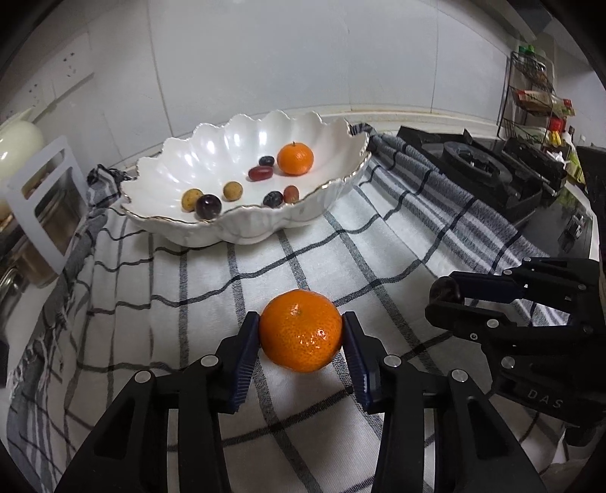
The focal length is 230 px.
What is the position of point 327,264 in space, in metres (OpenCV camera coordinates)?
(0.023, 0.006, 0.197)

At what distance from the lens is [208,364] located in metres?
0.074

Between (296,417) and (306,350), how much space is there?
0.058 meters

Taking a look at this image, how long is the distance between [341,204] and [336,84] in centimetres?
28.5

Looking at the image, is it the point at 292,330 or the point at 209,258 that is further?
the point at 209,258

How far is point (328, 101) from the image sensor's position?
370 millimetres

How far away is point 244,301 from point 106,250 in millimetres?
209

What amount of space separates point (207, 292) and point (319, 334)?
117 mm

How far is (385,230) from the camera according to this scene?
0.210 metres

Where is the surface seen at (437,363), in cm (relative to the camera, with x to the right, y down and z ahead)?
(9.7, 7.5, 13.2)

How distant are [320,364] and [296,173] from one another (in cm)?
23.4

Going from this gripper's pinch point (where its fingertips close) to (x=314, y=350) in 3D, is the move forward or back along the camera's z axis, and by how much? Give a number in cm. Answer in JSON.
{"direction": "back", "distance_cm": 3.0}

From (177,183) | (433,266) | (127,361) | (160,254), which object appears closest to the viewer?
(127,361)

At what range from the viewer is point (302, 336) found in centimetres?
10.2

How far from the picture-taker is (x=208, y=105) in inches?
11.94

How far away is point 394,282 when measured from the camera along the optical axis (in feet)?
0.586

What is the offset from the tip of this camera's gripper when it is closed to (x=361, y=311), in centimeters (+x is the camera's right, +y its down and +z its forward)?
(4.6, 0.5, 3.5)

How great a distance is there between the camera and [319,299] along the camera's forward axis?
0.118m

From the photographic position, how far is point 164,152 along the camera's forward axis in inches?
10.35

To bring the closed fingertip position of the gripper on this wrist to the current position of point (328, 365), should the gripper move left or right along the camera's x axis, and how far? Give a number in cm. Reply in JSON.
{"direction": "right", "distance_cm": 1.9}

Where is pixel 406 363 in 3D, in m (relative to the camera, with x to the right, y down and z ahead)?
(0.039, 0.039, 0.074)

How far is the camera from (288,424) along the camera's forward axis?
115mm

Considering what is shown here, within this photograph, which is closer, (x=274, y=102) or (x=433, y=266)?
(x=433, y=266)

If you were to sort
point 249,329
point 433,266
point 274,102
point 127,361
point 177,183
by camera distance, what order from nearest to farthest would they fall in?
point 249,329 < point 127,361 < point 433,266 < point 177,183 < point 274,102

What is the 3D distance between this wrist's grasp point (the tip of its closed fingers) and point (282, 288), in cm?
5.6

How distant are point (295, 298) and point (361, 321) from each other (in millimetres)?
70

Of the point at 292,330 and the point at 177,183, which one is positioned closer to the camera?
the point at 292,330
